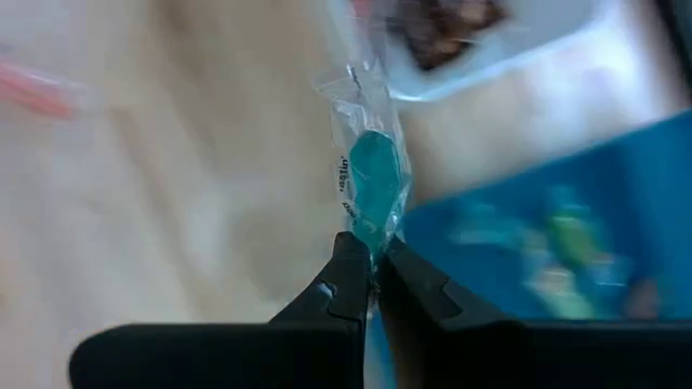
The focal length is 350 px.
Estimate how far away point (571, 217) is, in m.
0.253
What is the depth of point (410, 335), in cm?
7.2
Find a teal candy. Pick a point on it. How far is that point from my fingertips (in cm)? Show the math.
Where the fingertips would meet: at (379, 252), depth ≈ 10.9 cm
Teal candy: at (373, 156), depth ≈ 10.5 cm
Forward = object depth − fingertip depth = 10.5 − 10.9 = -0.4 cm
Right of the fingertips ≈ -0.2 cm
Down from the fingertips ≈ -2.9 cm
Straight-line distance = √(forward² + right² + down²) = √((-0.4)² + (-0.2)² + (-2.9)²) = 2.9 cm
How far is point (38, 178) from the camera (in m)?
0.213
